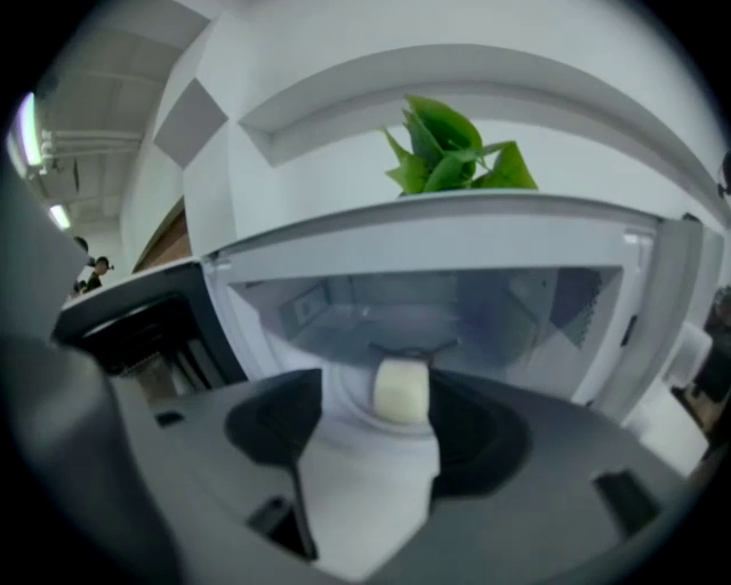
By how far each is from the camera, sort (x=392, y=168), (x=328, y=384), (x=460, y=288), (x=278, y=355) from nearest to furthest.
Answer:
(x=278, y=355) < (x=328, y=384) < (x=460, y=288) < (x=392, y=168)

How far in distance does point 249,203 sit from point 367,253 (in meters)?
0.592

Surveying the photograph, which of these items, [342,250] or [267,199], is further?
[267,199]

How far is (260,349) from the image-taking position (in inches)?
6.35

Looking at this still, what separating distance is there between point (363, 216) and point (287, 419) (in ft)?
0.317

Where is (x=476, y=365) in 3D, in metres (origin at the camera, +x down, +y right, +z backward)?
(0.112, 0.161, -0.218)

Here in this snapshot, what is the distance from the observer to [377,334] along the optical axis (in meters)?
0.323

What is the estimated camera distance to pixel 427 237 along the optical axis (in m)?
0.067

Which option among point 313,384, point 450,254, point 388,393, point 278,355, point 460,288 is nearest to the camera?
point 450,254

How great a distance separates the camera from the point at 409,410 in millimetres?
150

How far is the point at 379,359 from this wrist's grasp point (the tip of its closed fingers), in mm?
171

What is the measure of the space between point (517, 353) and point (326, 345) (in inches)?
11.37

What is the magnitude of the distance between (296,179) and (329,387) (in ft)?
2.075

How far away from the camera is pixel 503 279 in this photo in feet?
0.727

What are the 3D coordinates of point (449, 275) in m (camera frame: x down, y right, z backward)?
(-0.028, 0.173, -0.345)

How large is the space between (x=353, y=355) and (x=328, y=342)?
0.177ft

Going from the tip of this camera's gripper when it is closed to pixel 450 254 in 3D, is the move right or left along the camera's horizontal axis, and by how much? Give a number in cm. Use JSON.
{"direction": "right", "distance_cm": 4.2}

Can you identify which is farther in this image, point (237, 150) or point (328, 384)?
point (237, 150)

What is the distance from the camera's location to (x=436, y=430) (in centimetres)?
7.2

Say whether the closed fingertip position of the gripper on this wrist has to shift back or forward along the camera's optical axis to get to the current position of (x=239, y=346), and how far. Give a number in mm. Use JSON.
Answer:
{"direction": "forward", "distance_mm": 34}

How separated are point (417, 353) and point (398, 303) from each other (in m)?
0.155

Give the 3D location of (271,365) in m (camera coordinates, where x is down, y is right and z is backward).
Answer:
(0.087, -0.111, -0.173)

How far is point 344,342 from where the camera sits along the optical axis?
0.309 m

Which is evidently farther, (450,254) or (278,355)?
(278,355)

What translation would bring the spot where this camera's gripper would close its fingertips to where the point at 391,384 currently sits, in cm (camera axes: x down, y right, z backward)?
(4.6, 3.1, -5.9)

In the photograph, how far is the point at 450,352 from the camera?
253 millimetres

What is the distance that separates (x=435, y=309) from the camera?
0.367 meters
